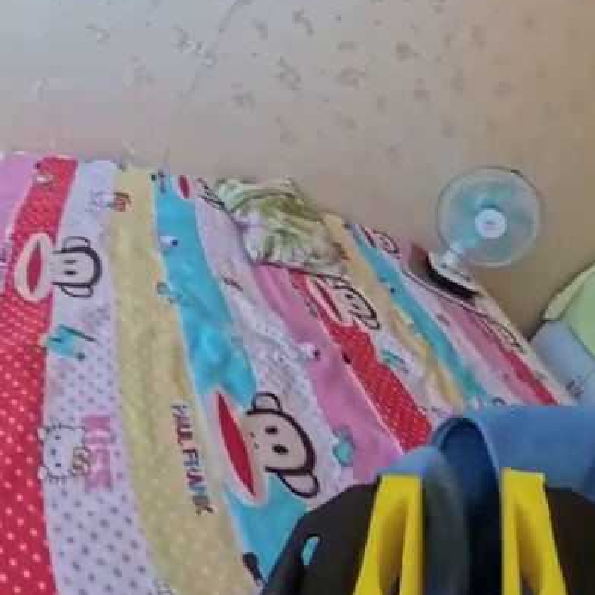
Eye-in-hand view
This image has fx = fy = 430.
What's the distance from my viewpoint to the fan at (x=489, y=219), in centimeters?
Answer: 132.8
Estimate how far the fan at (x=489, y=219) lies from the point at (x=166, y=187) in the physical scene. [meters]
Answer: 0.940
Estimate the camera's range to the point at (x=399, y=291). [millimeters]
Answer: 1254
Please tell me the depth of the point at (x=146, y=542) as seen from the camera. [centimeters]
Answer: 41.8
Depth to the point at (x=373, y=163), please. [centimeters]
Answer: 144.8
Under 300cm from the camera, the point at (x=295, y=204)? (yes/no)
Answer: Yes.
